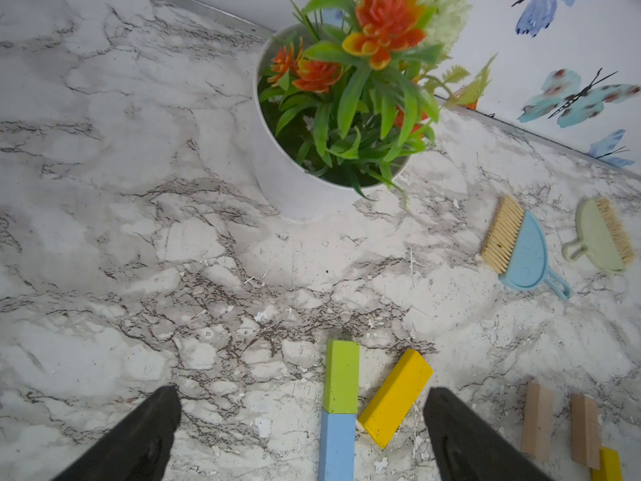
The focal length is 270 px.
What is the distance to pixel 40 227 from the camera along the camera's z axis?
204 mm

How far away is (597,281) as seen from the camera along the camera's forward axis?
46.6 centimetres

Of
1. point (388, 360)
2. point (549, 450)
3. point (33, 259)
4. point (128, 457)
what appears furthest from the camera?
point (549, 450)

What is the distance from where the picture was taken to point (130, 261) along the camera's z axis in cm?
22.4

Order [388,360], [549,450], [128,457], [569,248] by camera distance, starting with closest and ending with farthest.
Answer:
1. [128,457]
2. [388,360]
3. [549,450]
4. [569,248]

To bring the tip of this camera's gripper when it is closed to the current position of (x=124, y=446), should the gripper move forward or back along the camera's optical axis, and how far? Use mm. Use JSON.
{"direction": "back", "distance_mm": 31}

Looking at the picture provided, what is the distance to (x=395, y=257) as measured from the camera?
1.085ft

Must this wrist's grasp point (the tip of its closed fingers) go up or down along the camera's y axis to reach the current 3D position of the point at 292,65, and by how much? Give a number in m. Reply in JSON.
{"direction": "up", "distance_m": 0.153}

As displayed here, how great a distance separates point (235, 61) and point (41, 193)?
0.230 metres

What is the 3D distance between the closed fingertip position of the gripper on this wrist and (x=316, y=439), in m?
0.201

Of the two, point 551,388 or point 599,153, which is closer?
point 551,388

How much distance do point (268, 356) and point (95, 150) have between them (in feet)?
0.787

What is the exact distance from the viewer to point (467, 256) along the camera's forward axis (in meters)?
0.374

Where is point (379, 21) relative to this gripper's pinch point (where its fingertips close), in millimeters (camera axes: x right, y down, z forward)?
(30, -131, 13)

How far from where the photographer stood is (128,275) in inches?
8.70

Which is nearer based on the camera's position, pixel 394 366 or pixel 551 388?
pixel 394 366

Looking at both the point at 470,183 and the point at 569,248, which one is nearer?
the point at 470,183

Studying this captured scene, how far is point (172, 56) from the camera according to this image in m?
0.281

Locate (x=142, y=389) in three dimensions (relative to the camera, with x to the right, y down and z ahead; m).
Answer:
(-0.146, 0.115, 0.208)

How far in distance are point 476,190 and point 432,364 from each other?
0.240 meters

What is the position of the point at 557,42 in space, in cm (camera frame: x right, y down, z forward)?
(30.1, -23.7, 37.3)

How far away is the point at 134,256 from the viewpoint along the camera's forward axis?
8.90 inches

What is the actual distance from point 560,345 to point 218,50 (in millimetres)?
576

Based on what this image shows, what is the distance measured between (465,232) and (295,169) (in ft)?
0.977

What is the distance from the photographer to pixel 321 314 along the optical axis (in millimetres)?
280

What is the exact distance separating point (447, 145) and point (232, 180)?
0.313 metres

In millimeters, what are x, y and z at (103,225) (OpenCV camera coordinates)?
(-190, -12, 222)
